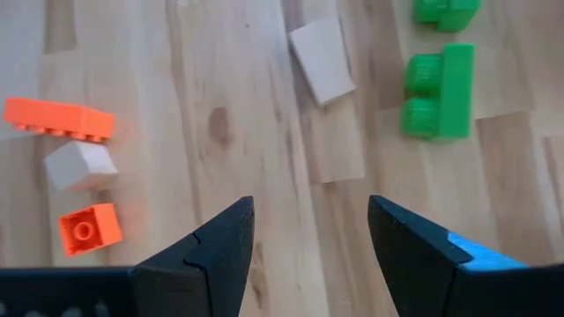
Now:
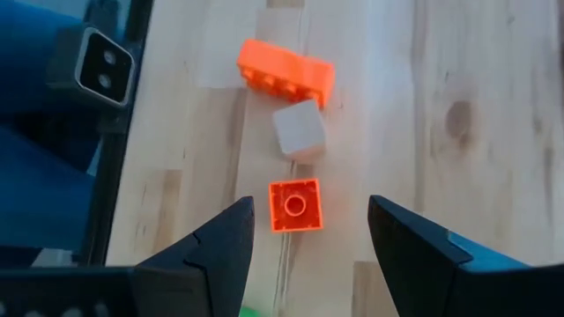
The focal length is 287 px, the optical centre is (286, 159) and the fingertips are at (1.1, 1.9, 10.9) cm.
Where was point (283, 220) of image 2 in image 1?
[76, 245]
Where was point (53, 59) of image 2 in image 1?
out of view
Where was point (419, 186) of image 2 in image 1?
[194, 187]
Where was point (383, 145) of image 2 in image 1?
[162, 159]
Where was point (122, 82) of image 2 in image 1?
out of view
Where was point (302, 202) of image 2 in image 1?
[89, 227]
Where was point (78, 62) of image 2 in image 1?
out of view
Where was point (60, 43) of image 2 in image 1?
out of view
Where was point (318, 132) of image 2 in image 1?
[84, 166]
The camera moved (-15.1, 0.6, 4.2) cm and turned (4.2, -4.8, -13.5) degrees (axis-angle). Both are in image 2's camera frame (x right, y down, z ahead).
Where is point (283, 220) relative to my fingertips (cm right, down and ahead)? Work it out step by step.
In image 1: (76, 245)
Lens distortion: small
Corrected for the turn = (76, 245) rotated by (-4.2, 4.8, 13.5) degrees = (92, 215)
Shift in x = 92 - 283 = -191 px
Pixels from centre = 92 - 286 = -194 px
Depth = (focal length * move right - pixels from centre * move ahead) / shift = (287 * (-15.1) - (-194) * 4.2) / (-191) = (-4333.7 - (-814.8)) / (-191) = -3518.9 / (-191) = 18.4 cm
Right of the camera = (x - centre x) * depth / focal length = (283 - 286) * 18.4 / 287 = -0.2 cm
Down from the camera = (y - centre y) * depth / focal length = (220 - 159) * 18.4 / 287 = 3.9 cm
From the fingertips = (right, down, depth) - fingertips = (-0.2, 3.9, 18.4) - (1.1, 1.9, 10.9) = (-1.3, 2.0, 7.5) cm
If I closed now, would that point be between the fingertips? no
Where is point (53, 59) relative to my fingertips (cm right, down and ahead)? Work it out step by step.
In image 1: out of view, so can't triangulate
Estimated depth: about 18.2 cm
Right of the camera: about -15.0 cm
Down from the camera: about -6.4 cm
From the fingertips = (right, down, depth) - fingertips = (-15.0, -6.4, 18.2) - (1.1, 1.9, 10.9) = (-16.1, -8.3, 7.3) cm
If I closed now, would that point be between the fingertips? no
